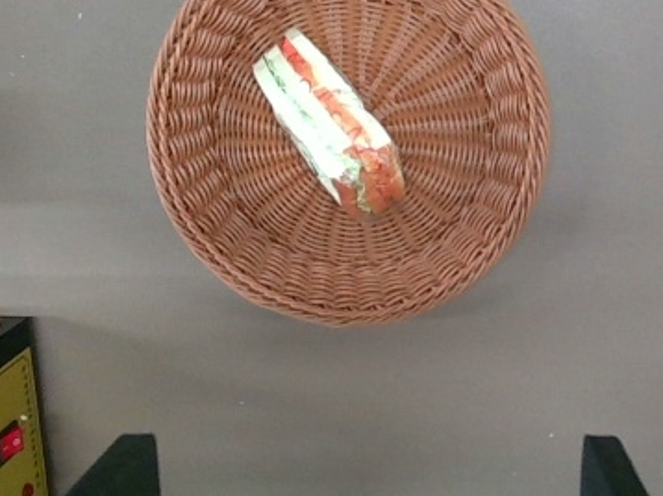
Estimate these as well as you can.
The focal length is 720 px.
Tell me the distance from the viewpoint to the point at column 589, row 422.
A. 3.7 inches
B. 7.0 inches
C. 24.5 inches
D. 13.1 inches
C

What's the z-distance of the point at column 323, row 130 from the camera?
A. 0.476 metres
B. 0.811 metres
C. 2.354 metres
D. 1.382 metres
A

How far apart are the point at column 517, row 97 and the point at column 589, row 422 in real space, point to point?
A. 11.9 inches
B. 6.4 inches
A

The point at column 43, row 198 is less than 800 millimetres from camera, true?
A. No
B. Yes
B

